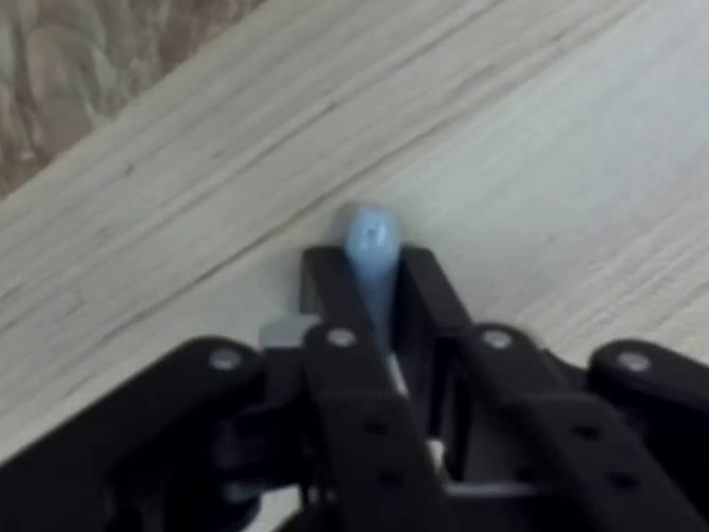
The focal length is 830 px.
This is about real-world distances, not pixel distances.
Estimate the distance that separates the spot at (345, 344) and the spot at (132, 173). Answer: approx. 5.9 centimetres
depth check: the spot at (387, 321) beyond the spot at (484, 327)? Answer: yes
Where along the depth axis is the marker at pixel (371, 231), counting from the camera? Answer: approx. 16.4 centimetres
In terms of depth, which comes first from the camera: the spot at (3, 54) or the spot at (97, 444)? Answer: the spot at (97, 444)
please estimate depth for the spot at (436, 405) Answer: approx. 14.5 centimetres
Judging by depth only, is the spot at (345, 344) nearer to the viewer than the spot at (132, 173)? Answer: yes
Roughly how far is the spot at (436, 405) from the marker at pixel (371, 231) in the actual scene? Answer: approx. 3.7 centimetres
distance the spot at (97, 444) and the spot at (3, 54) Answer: approx. 8.3 centimetres
